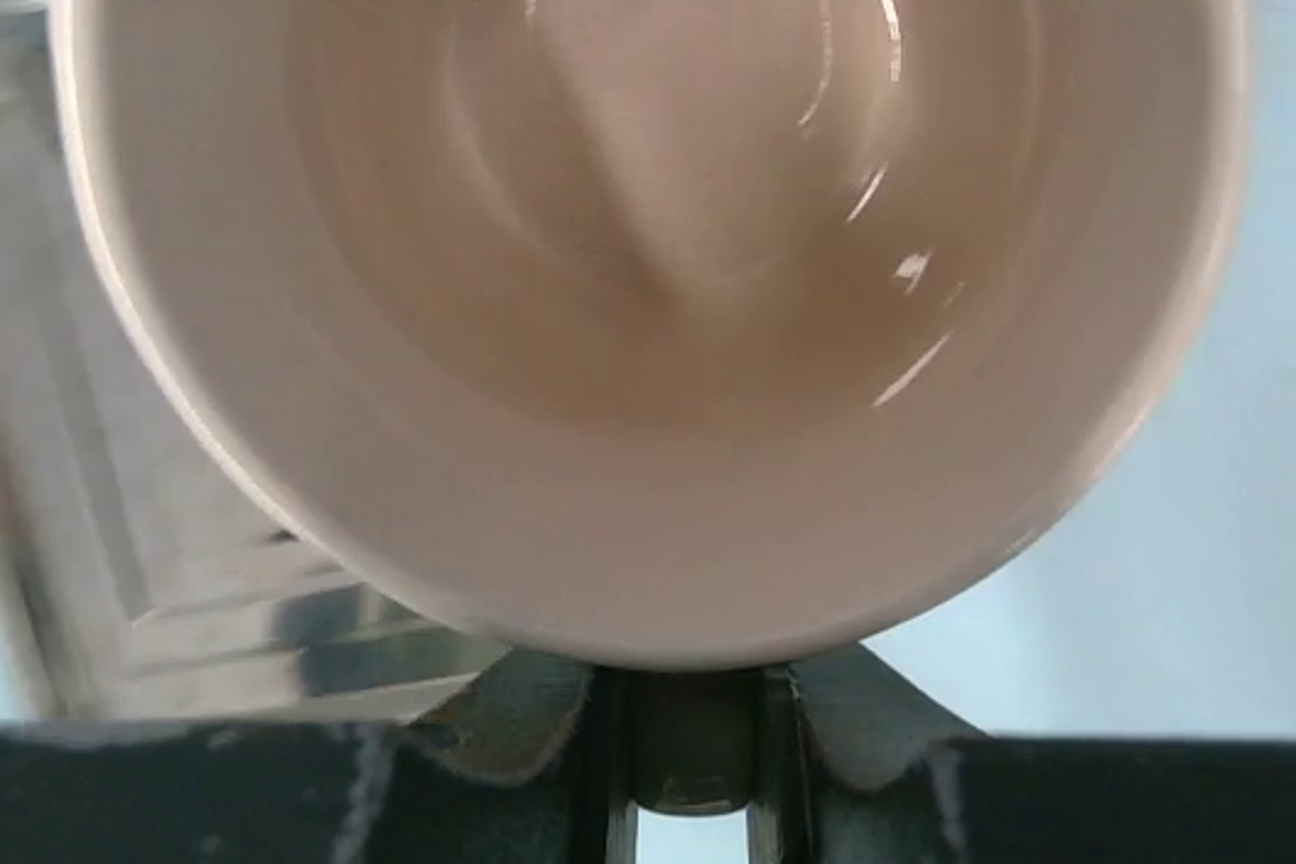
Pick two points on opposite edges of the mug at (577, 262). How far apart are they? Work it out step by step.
Real size ≈ 9.4 cm
Endpoints: (96, 262), (1221, 262)
Size in pixels = 1221 - 96 = 1125 px
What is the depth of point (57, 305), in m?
0.381
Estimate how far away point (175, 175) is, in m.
0.089
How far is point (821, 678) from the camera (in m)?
0.091
